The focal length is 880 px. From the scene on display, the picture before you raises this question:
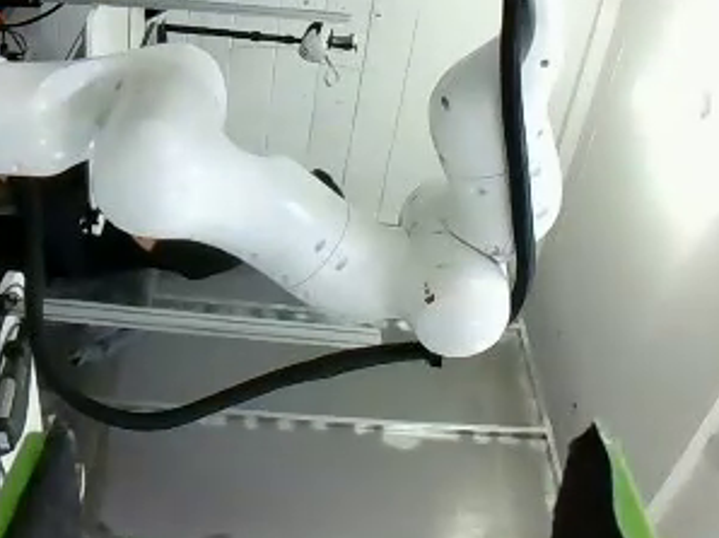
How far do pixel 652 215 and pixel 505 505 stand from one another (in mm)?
1212

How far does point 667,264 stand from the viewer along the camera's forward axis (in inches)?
111.04

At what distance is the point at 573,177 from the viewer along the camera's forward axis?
3698 mm

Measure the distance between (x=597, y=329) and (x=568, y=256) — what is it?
1.456 feet

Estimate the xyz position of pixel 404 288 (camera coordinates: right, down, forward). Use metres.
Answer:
(0.041, 0.017, 0.788)

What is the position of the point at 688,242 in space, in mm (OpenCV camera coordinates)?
(1065, -78, 2694)

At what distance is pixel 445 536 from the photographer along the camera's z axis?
3.111 m

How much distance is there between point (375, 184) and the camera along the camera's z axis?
3.942 meters

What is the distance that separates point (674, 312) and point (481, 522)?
42.02 inches

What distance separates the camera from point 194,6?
271.0 cm

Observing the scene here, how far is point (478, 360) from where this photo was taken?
12.252ft

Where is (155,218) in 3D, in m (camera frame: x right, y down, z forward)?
(-0.172, -0.043, 0.726)

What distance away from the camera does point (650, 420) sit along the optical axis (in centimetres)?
282.9

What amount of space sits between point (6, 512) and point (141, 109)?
66.4 cm

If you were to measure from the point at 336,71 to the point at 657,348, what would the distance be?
1.707 meters

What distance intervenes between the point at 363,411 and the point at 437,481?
41.4 centimetres

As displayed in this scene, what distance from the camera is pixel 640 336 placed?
297.5cm

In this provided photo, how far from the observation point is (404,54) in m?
3.528
